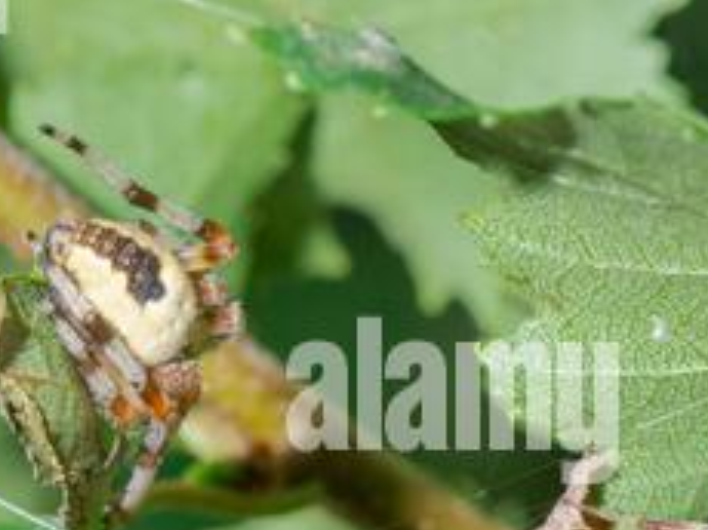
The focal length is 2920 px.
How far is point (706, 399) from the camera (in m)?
0.16
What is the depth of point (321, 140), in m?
0.22
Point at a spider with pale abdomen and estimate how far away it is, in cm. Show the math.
Position in the image: (136, 312)
Edge pixels: (118, 167), (136, 509)
Apparent size = sqrt((136 - 118)^2 + (509 - 167)^2) = 342 px
True size: about 1.9 cm
Depth = focal length * true size / apparent size = 2920 * 1.9 / 342 = 16.2 cm
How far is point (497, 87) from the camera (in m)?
0.21
